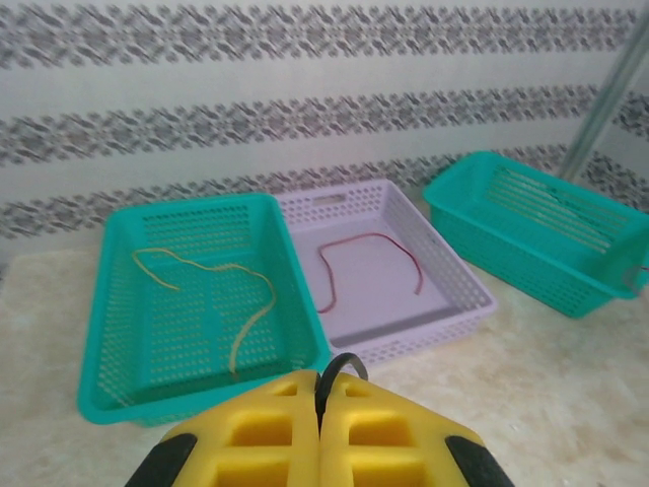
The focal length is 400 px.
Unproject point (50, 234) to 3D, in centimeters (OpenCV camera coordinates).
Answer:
(-45.0, -2.0, 66.4)

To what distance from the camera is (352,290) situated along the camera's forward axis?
659mm

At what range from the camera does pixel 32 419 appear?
0.474 meters

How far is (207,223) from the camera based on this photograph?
2.172 feet

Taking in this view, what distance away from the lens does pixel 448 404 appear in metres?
0.523

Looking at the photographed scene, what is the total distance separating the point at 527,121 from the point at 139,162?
756 mm

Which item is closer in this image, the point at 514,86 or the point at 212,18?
the point at 212,18

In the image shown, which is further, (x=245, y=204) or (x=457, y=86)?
(x=457, y=86)

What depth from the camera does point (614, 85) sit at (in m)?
0.803

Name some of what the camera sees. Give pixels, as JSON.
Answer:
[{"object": "loose yellow cable", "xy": [216, 269]}, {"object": "lilac plastic mesh basket", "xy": [456, 284]}, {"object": "teal plastic mesh basket", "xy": [112, 305]}, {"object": "curved red cable", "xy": [373, 234]}, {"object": "thin black cable", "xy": [340, 363]}]

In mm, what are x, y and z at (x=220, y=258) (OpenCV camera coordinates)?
(-167, 20, 688)

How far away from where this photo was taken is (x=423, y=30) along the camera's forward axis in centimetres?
63.4

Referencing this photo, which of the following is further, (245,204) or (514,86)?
(514,86)

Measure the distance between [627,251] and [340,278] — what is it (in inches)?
19.06

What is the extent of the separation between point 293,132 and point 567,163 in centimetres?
67.3

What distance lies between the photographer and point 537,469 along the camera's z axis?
46.7 cm

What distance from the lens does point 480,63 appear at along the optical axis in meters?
0.703

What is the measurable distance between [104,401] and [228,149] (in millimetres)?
417
